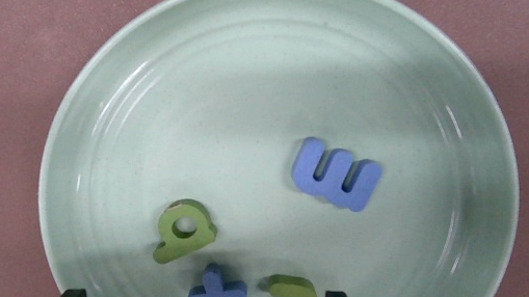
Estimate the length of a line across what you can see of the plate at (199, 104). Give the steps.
Physical size ≈ 19.5 cm
Edge pixels: (48, 256), (503, 120)
Size in pixels = √((503 - 48)² + (256 - 120)²) = 475 px
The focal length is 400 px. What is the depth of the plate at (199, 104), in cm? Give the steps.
Distance = focal length × physical size / size in pixels = 400 × 19.5 / 475 = 16.4 cm
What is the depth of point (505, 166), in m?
0.16
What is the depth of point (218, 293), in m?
0.19
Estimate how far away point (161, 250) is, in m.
0.19
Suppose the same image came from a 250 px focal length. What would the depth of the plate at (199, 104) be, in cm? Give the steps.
Distance = focal length × physical size / size in pixels = 250 × 19.5 / 475 = 10.3 cm
